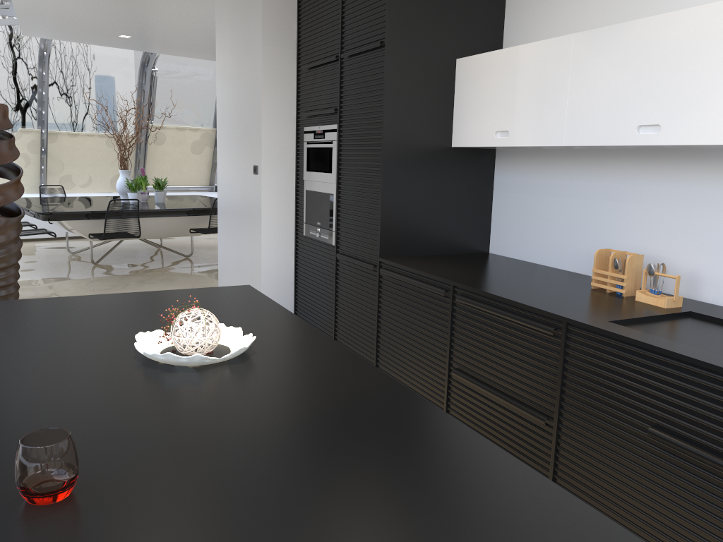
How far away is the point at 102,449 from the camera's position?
122 centimetres

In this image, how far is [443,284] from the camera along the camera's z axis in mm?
3145

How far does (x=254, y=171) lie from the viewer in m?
4.91

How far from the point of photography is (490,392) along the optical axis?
2.82 m

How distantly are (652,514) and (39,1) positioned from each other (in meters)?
6.94

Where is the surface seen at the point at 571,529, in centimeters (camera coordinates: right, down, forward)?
(34, 41, 100)

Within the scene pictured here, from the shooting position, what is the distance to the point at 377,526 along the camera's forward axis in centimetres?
99

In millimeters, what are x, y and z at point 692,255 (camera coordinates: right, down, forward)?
(1480, -68, 2802)

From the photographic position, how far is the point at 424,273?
3.28 metres

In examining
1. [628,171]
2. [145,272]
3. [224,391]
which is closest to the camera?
[224,391]

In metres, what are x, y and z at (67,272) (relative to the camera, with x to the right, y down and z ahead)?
(-3.50, 0.02, 7.45)

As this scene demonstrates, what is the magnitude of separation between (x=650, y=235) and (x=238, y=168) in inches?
137

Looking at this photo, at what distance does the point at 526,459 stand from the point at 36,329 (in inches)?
77.3

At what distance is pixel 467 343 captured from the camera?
2989mm

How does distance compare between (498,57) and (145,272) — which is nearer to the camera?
(498,57)

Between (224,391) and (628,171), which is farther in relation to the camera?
(628,171)

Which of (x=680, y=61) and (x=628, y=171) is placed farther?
(x=628, y=171)

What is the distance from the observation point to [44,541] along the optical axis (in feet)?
3.05

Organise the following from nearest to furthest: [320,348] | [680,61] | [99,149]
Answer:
[320,348] → [680,61] → [99,149]

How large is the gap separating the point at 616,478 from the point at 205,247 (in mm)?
8376

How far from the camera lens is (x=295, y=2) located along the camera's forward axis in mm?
4667

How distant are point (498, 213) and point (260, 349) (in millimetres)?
2482

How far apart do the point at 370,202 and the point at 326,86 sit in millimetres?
1024
